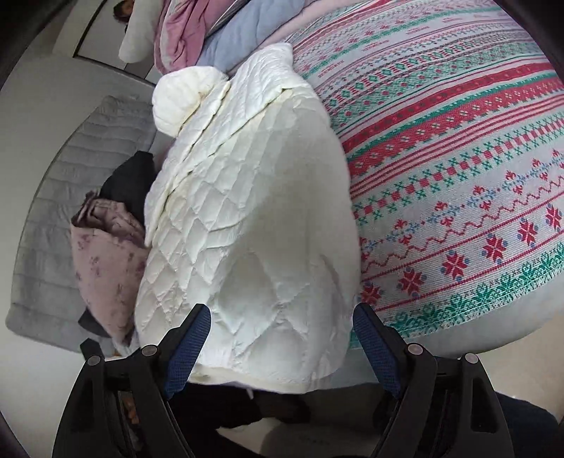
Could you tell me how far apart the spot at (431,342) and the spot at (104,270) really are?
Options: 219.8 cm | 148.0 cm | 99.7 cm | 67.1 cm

67.1 cm

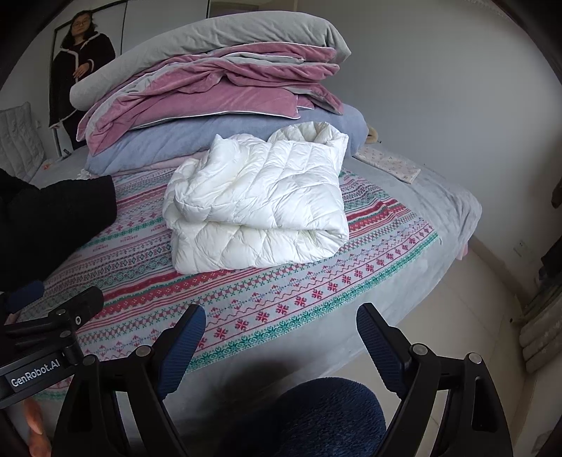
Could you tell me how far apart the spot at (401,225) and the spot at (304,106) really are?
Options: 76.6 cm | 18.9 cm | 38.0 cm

38.0 cm

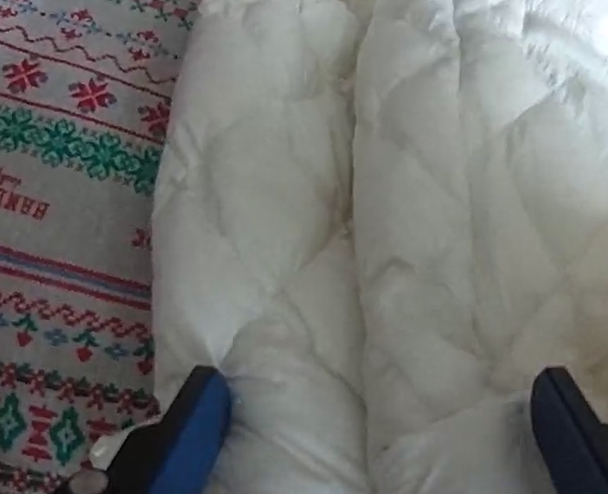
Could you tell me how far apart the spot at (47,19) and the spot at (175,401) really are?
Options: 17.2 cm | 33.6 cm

17.2 cm

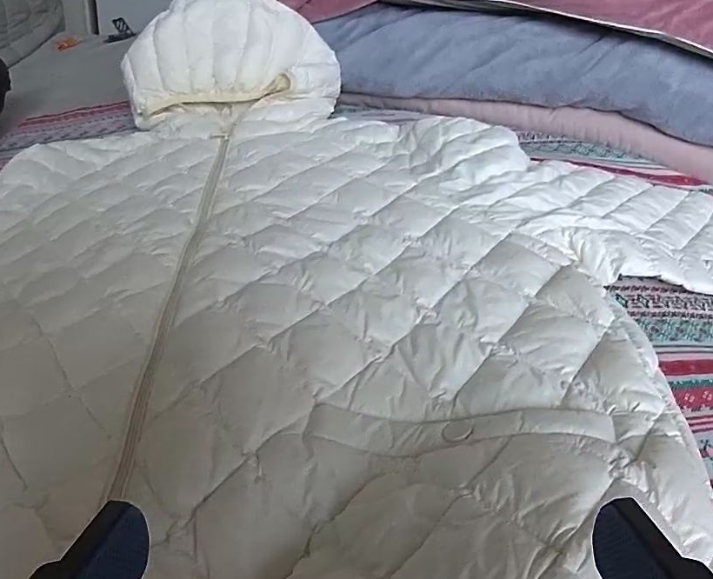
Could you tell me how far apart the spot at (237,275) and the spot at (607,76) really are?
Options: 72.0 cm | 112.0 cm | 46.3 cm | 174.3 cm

46.3 cm

